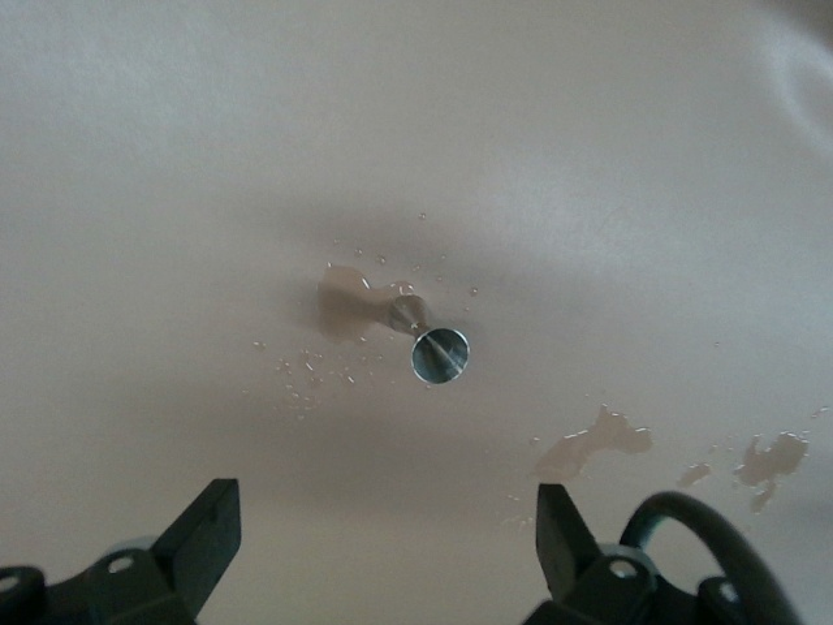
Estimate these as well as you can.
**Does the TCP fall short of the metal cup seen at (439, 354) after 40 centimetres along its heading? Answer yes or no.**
no

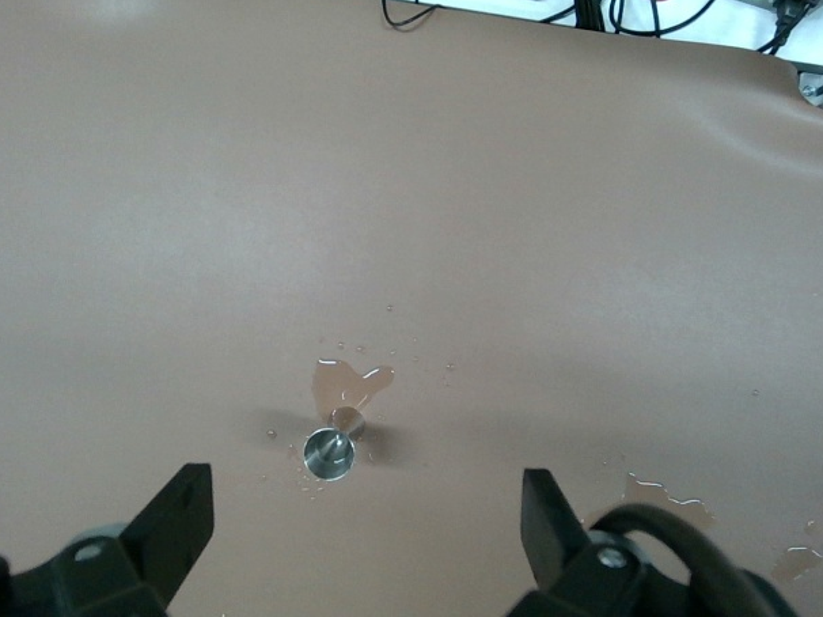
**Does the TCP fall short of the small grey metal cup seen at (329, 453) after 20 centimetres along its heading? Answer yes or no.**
yes

